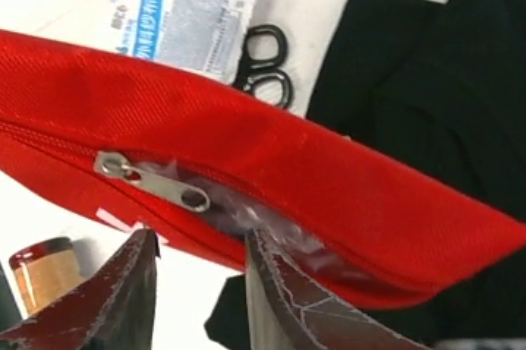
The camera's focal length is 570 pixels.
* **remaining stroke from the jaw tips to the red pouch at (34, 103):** 2.1cm
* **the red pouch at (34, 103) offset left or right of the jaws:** left: 4.1cm
